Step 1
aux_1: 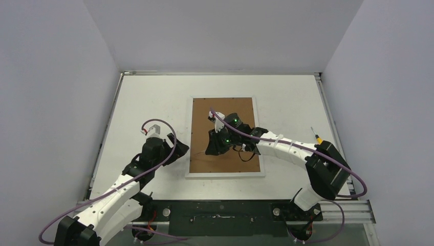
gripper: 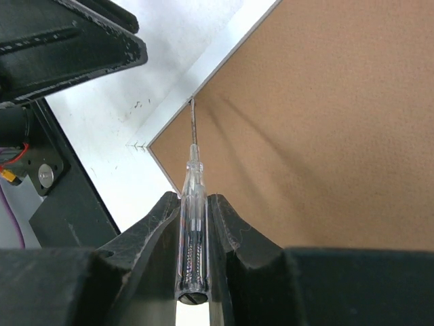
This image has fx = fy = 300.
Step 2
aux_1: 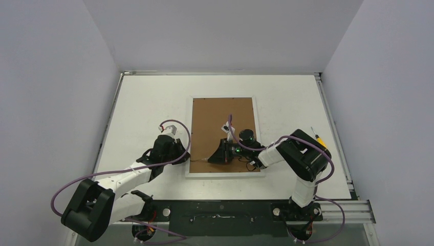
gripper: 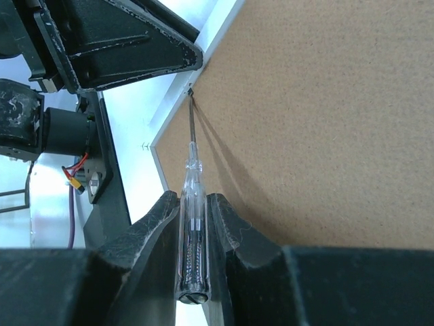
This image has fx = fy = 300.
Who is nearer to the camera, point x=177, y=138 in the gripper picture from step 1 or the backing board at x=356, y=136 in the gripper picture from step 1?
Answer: The backing board at x=356, y=136 in the gripper picture from step 1
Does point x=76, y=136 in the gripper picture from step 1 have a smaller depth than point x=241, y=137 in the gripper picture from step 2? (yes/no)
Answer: No
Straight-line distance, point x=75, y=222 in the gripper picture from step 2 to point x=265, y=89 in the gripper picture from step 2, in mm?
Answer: 412 mm
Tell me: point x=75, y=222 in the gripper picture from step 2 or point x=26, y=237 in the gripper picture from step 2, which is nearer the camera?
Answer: Point x=75, y=222 in the gripper picture from step 2
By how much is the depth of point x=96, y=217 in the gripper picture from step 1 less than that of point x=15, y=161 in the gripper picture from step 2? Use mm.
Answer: 2164 mm
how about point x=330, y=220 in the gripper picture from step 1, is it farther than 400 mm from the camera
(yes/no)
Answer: No
